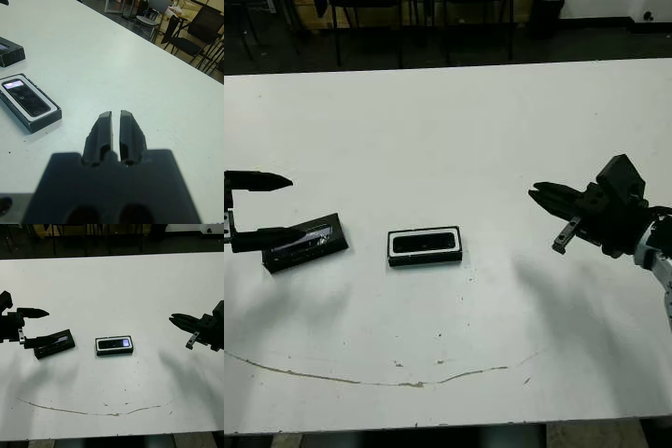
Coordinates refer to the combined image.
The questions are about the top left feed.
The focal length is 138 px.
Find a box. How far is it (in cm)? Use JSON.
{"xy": [31, 119], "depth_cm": 18.1}
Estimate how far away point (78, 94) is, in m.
0.269
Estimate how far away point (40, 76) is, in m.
0.275
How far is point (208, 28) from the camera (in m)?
1.908
